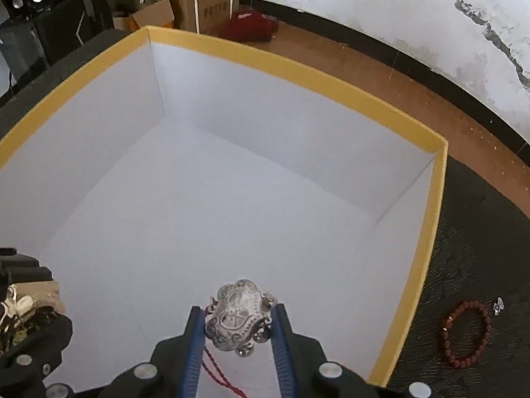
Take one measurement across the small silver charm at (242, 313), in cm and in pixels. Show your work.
True size ≈ 3.1 cm
Endpoints: (219, 349), (259, 290)
Size in pixels = sqrt((259 - 219)^2 + (349 - 290)^2) = 71 px
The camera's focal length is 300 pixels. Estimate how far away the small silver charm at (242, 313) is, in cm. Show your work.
Depth = focal length * true size / size in pixels = 300 * 3.1 / 71 = 13.1 cm
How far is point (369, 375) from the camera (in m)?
0.104
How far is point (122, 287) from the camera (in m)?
0.208
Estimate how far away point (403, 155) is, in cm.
16.8
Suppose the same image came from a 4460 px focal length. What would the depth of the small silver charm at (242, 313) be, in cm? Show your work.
Depth = focal length * true size / size in pixels = 4460 * 3.1 / 71 = 194.7 cm
